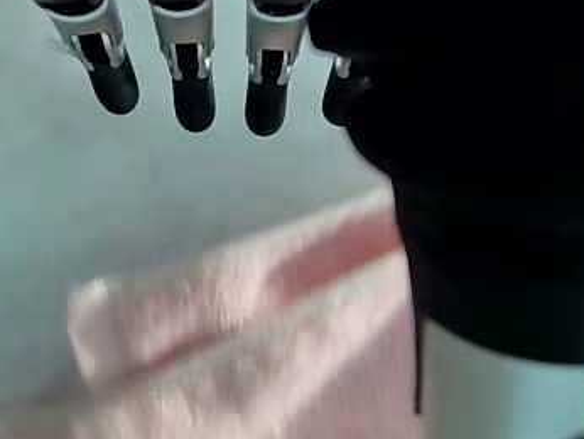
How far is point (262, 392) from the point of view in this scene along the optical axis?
0.243 metres

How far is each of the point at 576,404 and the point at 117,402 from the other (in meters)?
0.205

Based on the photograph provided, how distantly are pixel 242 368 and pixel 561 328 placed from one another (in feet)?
0.609

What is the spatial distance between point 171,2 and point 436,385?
101 mm

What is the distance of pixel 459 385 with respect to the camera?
86 mm

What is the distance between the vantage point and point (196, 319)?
238mm

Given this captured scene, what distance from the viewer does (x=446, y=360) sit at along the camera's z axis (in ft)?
0.280

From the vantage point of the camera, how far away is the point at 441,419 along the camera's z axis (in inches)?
3.64

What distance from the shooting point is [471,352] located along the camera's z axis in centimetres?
8.1

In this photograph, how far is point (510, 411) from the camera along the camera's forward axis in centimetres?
8.3

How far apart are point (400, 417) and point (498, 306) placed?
193mm

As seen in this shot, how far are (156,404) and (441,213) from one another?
0.668 ft

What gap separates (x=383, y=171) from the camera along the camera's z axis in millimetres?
79

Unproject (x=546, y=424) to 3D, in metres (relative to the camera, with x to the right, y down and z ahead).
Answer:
(0.036, 0.030, 0.082)

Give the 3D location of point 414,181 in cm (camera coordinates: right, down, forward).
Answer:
(1.6, -0.5, 7.3)

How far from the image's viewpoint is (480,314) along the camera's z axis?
0.077 meters

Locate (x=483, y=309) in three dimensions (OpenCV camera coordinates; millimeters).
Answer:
(26, 12, 76)

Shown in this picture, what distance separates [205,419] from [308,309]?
0.227 ft
